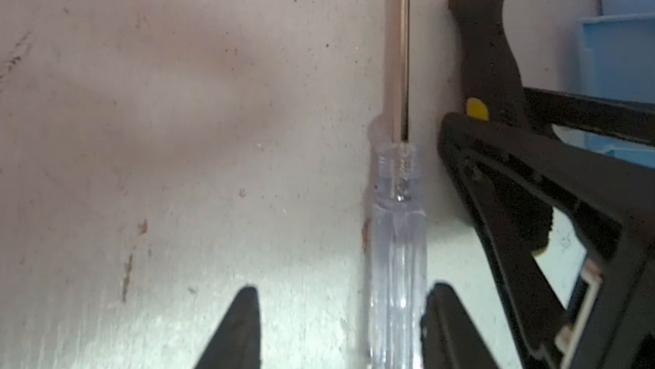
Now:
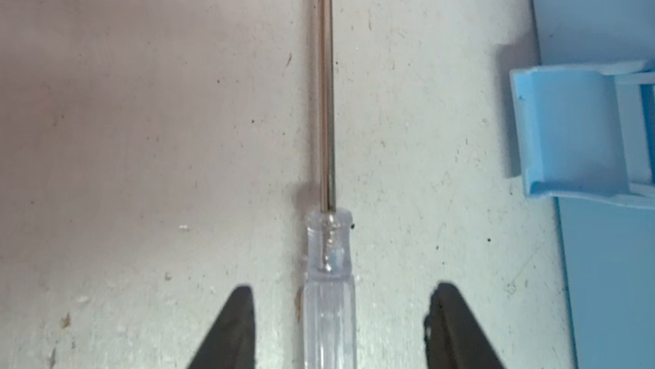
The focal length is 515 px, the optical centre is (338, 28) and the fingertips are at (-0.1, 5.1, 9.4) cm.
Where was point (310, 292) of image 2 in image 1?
[379, 223]
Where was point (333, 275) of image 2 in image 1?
[403, 208]
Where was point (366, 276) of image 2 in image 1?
[435, 211]
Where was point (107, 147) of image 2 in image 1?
[187, 55]
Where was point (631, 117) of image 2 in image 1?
out of view
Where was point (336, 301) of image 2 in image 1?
[406, 234]
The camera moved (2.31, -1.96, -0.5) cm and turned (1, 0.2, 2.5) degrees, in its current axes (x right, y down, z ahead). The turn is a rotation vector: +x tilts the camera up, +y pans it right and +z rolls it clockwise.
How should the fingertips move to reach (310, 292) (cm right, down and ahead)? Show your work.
Match in image 1: (379, 223)
Lens distortion: small
Without the rotation = (379, 223) rotated by (-1, -0.2, -2.5) degrees = (386, 231)
Disparity in x = 386 - 310 = 76 px
Pixels from centre = 386 - 338 = 48 px
Depth = (focal length * move right - pixels from centre * move ahead) / disparity = (515 * 2.31 - 48 * (-0.5)) / 76 = (1189.65 - (-24)) / 76 = 1213.65 / 76 = 16.0 cm
Right of the camera ≈ -0.9 cm
Down from the camera ≈ 7.6 cm
From the fingertips = (right, down, depth) - fingertips = (-0.9, 7.6, 16.0) - (-0.1, 5.1, 9.4) = (-0.8, 2.5, 6.6) cm
If I closed now, would that point be between the fingertips? no
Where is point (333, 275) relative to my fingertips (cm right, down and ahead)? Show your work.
Match in image 1: (403, 208)
Lens distortion: small
Without the rotation = (403, 208) rotated by (-1, -0.2, -2.5) degrees = (410, 215)
Disparity in x = 410 - 333 = 77 px
Pixels from centre = 410 - 338 = 72 px
Depth = (focal length * move right - pixels from centre * move ahead) / disparity = (515 * 2.31 - 72 * (-0.5)) / 77 = (1189.65 - (-36)) / 77 = 1225.65 / 77 = 15.9 cm
Right of the camera ≈ -0.2 cm
Down from the camera ≈ 7.2 cm
From the fingertips = (right, down, depth) - fingertips = (-0.2, 7.2, 15.9) - (-0.1, 5.1, 9.4) = (-0.1, 2.1, 6.5) cm
If I closed now, would that point be between the fingertips? no
